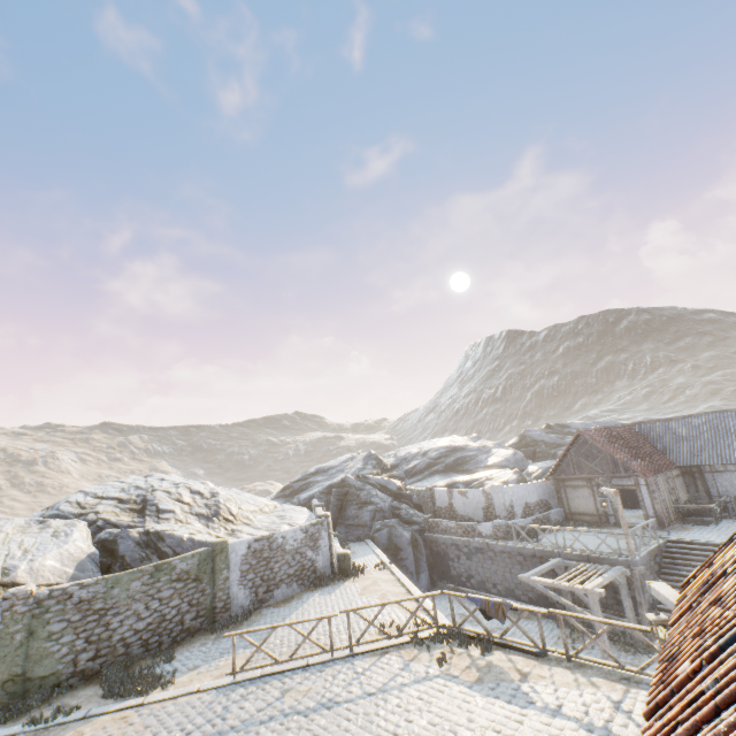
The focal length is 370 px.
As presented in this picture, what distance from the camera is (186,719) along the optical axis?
30.8 ft

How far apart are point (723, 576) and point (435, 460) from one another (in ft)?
115

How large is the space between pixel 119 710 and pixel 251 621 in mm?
5460

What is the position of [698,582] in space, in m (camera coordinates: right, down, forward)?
(5.03, 3.26, 5.60)

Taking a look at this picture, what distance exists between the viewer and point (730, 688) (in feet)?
8.84

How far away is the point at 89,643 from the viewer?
1223 centimetres

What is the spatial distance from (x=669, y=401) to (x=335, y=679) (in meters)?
89.0

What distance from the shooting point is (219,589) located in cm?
1527

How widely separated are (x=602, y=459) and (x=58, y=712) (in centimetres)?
2688

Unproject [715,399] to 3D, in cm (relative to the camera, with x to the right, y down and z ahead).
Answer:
(6310, 574, 6675)

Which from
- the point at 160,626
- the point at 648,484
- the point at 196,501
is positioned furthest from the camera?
the point at 196,501

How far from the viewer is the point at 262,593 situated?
16625mm

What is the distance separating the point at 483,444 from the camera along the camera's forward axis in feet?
139

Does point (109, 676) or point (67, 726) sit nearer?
point (67, 726)

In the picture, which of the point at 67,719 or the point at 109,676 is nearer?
the point at 67,719

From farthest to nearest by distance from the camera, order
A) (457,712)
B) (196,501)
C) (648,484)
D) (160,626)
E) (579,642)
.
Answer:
1. (196,501)
2. (648,484)
3. (579,642)
4. (160,626)
5. (457,712)

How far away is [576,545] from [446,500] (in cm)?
920

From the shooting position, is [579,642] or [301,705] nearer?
[301,705]

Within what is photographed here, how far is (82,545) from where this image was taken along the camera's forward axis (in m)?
15.6

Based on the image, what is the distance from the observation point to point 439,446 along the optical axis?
137 ft

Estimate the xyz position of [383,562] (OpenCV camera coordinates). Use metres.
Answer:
(0.86, 10.77, 20.33)

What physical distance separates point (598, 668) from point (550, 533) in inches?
589

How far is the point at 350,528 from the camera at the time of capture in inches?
1124
